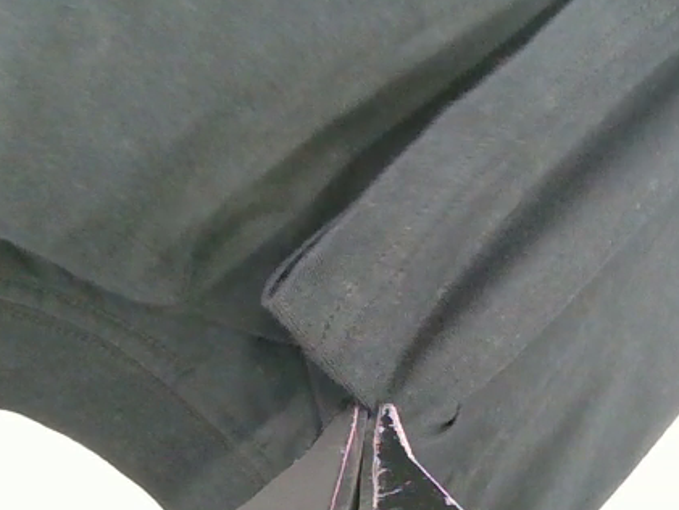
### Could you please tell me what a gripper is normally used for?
It is normally used for grasping and holding objects.

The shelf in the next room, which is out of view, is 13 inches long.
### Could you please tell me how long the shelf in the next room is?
The shelf is 13 inches long.

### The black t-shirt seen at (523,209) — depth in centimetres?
The camera is 18.0 centimeters from the black t-shirt seen at (523,209).

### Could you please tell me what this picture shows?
It shows a close-up of dark fabric, apparently a garment, with the tips of a gripper at the bottom edge touching a folded part of it.

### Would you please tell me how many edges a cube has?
Twelve edges

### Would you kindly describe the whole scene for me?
Dark grey or black cloth with folds and stitched seams fills most of the view. A gripper's narrow jaws reach in from the bottom and meet the edge of a folded section. Bright white areas show in the lower corners.

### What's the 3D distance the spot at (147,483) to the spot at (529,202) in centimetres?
Around 12.9 centimeters.

